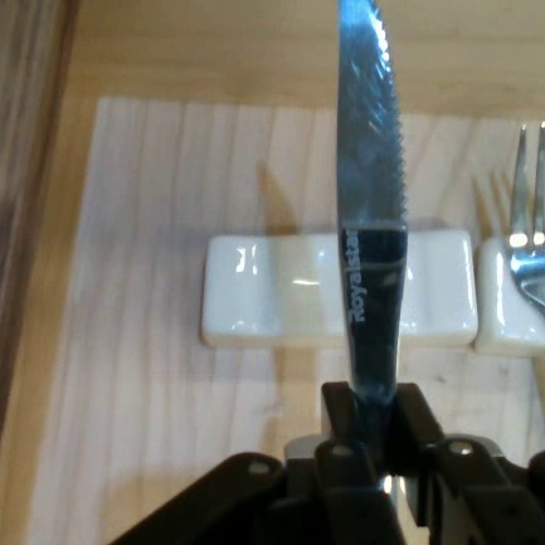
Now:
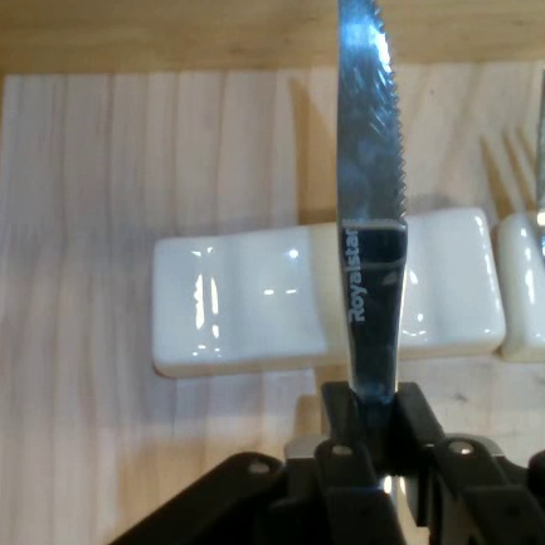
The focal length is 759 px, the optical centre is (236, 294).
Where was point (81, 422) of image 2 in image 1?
[138, 375]
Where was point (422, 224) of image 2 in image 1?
[421, 240]
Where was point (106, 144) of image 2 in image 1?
[174, 158]
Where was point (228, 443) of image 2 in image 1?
[254, 404]
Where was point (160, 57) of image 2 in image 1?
[224, 93]
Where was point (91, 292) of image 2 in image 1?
[153, 274]
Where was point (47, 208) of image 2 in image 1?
[123, 205]
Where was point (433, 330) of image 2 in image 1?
[422, 323]
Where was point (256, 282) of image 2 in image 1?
[287, 274]
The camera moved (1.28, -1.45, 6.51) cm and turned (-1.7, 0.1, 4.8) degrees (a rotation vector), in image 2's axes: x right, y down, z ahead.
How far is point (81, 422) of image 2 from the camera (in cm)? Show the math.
Same point in image 1: (138, 375)
Lens distortion: small
Corrected for the turn = (138, 375) rotated by (1.7, -0.1, -4.8) degrees = (143, 360)
Disparity in x = 143 - 81 = 62 px
Pixels from centre = 143 - 236 = -93 px
Depth = (focal length × move right - pixels from centre × move ahead) / disparity = (759 × 1.28 - (-93) × 6.51) / 62 = (971.52 - (-605.43)) / 62 = 1576.95 / 62 = 25.4 cm
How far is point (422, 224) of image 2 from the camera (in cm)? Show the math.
Same point in image 1: (421, 240)
Lens distortion: small
Corrected for the turn = (421, 240) rotated by (1.7, -0.1, -4.8) degrees = (414, 202)
Disparity in y = 202 - 224 = -22 px
Pixels from centre = 202 - 294 = -92 px
Depth = (focal length × move down - pixels from centre × move ahead) / disparity = (759 × (-1.45) - (-92) × 6.51) / (-22) = (-1100.55 - (-598.92)) / (-22) = -501.63 / (-22) = 22.8 cm
